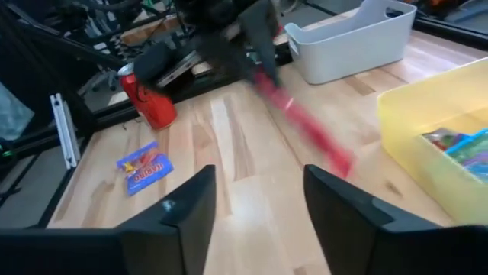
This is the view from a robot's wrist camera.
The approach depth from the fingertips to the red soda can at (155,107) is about 341 millimetres.
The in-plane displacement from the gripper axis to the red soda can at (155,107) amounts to 170 millimetres to the left and 53 millimetres down.
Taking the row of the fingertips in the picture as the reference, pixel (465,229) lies below it.
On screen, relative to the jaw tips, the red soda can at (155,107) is higher.
